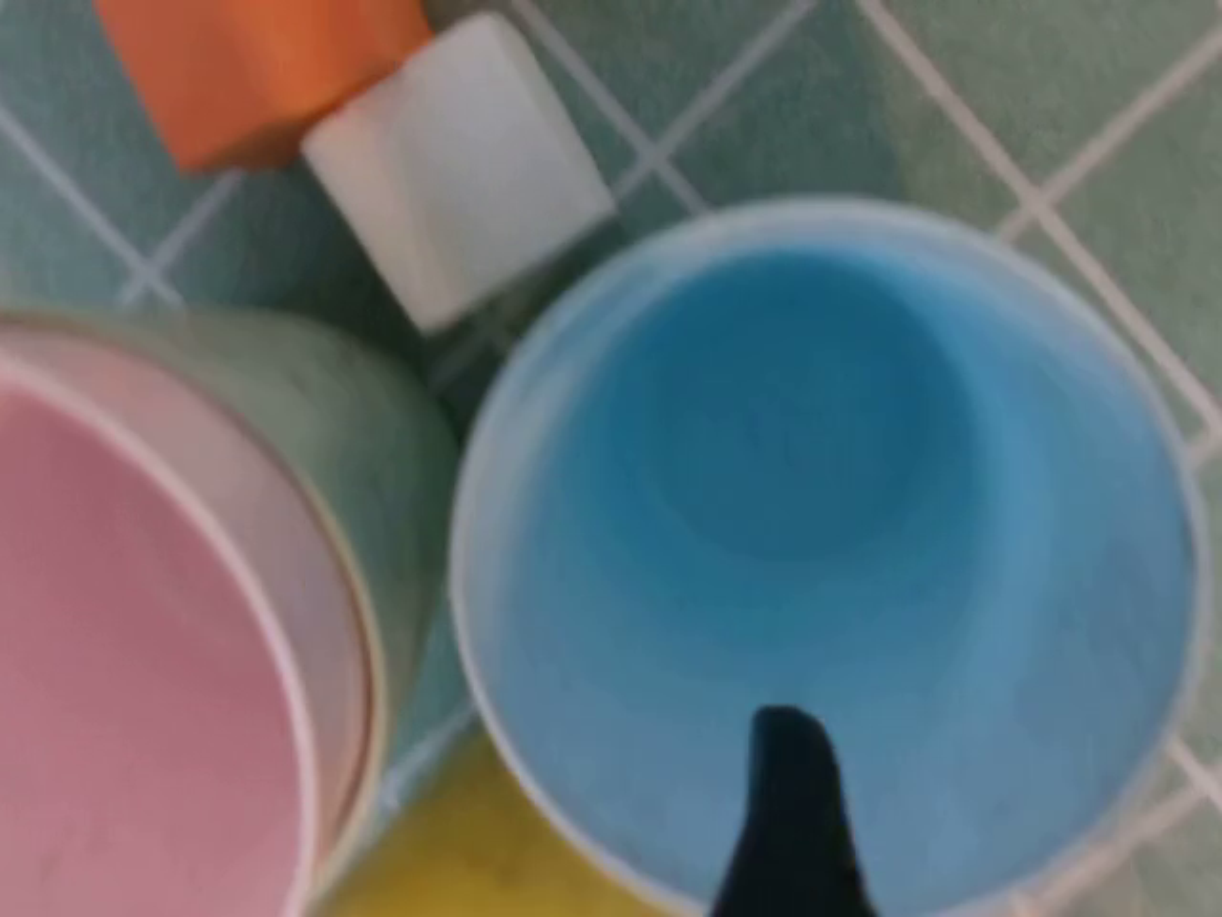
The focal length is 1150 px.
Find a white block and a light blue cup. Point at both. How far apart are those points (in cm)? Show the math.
White block: at (461, 161), depth: about 16.8 cm
Light blue cup: at (821, 537), depth: about 19.7 cm
Difference across the image: about 8.1 cm
Depth difference = 19.7 - 16.8 = 2.9 cm
Straight-line distance = sqrt(difference across the image^2 + depth difference^2) = sqrt(8.1^2 + 2.9^2) = 8.6 cm
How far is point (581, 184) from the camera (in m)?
0.168
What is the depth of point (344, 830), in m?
0.128
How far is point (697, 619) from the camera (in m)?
0.180
